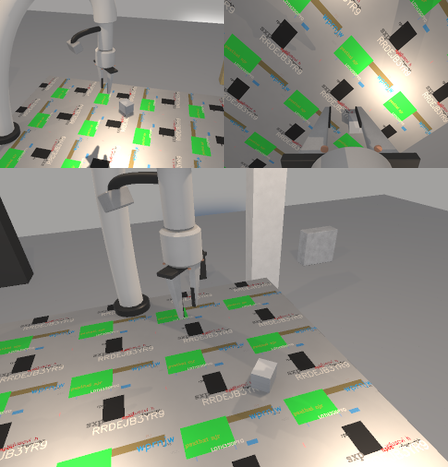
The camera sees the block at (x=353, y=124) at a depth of 313mm.
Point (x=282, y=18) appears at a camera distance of 269mm.
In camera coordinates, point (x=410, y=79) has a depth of 312mm.
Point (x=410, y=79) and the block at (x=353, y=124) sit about 171mm from each other.
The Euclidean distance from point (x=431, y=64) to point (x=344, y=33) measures 207mm.
